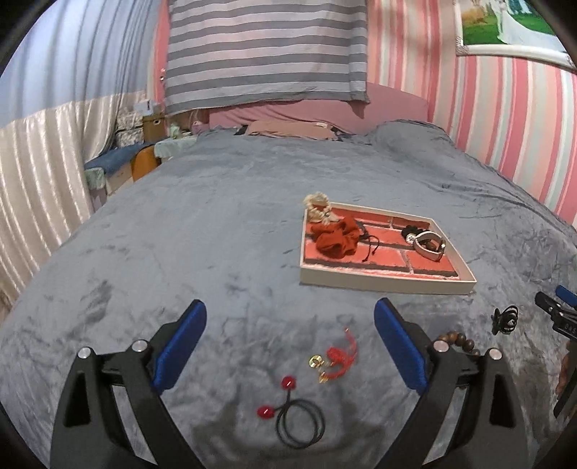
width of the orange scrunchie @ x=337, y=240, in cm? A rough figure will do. 8 cm.
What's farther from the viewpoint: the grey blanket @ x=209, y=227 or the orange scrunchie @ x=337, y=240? The grey blanket.
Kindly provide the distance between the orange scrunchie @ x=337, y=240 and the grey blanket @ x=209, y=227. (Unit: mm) 260 mm.
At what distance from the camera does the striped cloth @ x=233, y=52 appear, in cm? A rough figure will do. 130 cm.
